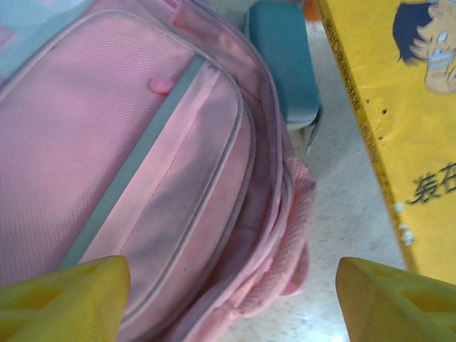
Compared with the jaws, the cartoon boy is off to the right.
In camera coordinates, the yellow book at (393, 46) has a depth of 158 mm.
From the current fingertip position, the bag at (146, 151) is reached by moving 57 mm left, 1 mm up and 101 mm forward.
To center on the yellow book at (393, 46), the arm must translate right.
